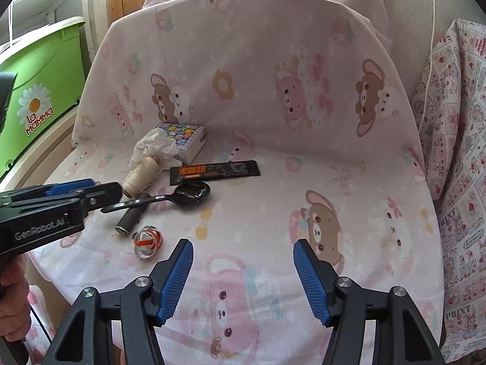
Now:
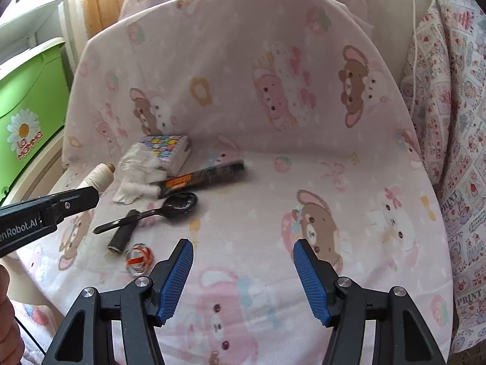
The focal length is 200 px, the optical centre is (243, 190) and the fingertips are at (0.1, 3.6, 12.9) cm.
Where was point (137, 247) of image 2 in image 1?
[147, 230]
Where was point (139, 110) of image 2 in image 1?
[158, 96]
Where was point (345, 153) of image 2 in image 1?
[354, 161]
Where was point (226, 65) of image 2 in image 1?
[251, 63]
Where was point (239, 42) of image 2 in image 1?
[267, 42]
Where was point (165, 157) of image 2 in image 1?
[181, 145]
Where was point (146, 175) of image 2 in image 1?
[161, 161]
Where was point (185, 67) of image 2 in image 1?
[210, 60]
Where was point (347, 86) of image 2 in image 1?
[363, 97]
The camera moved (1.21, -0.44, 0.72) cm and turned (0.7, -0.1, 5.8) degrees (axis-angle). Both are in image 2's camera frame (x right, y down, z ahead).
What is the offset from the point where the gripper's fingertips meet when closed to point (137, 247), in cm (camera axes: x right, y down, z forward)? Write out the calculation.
Same point in image 1: (147, 230)
Lens distortion: too large to triangulate
Depth by eye ≈ 15.0 cm
Right of the camera ≈ -9.1 cm
Down from the camera ≈ 4.9 cm
From the fingertips = (right, down, depth) − fingertips = (-9.1, 4.9, 15.0) − (0.1, 3.6, 12.9) = (-9.2, 1.3, 2.1) cm
Between the fingers? no
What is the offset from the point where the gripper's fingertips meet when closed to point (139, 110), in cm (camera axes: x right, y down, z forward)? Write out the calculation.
Same point in image 1: (158, 96)
Lens distortion: too large to triangulate
Depth by eye ≈ 22.7 cm
Right of the camera ≈ -14.0 cm
Down from the camera ≈ -10.9 cm
From the fingertips = (right, down, depth) − fingertips = (-14.0, -10.9, 22.7) − (0.1, 3.6, 12.9) = (-14.1, -14.5, 9.8) cm
Between the fingers? no
